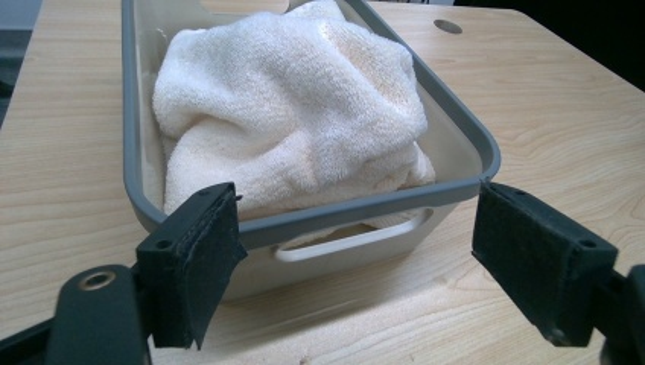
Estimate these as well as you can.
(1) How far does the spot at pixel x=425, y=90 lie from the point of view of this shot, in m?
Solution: 0.237 m
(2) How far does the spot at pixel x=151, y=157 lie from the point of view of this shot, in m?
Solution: 0.164 m
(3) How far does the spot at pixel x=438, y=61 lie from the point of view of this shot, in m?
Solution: 0.449 m
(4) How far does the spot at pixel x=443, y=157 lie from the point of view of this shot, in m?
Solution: 0.226 m
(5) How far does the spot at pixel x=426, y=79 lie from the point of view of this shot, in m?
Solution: 0.235 m
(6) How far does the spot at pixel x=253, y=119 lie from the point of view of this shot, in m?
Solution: 0.176 m
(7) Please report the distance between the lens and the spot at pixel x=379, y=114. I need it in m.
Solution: 0.166 m
